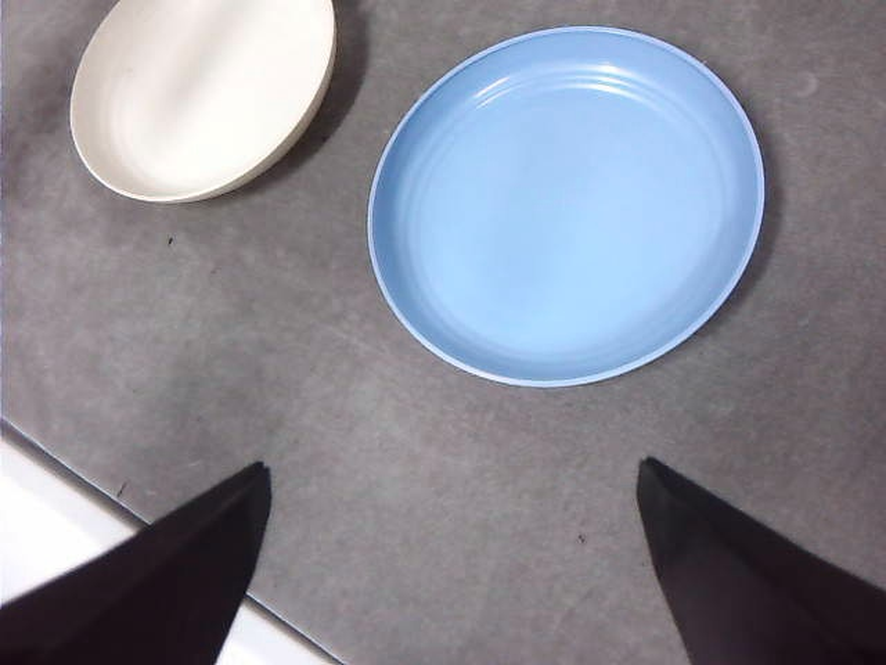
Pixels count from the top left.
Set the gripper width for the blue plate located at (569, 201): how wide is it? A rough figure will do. About 8 in.
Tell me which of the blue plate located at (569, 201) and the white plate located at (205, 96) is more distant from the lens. The white plate.
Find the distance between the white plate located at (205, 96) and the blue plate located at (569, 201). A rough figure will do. About 10 in.
